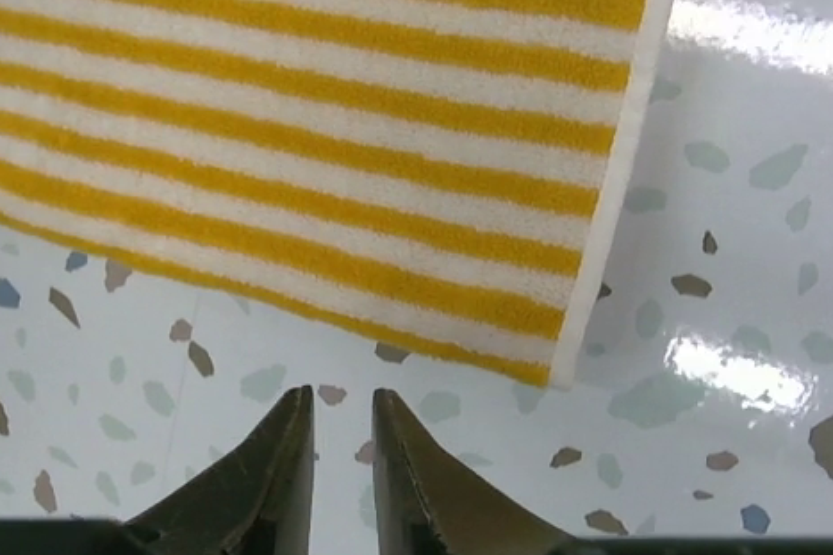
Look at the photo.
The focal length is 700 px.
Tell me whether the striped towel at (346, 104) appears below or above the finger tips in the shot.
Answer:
above
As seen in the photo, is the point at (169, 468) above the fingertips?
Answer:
no
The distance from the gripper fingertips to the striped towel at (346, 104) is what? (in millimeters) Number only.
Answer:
104
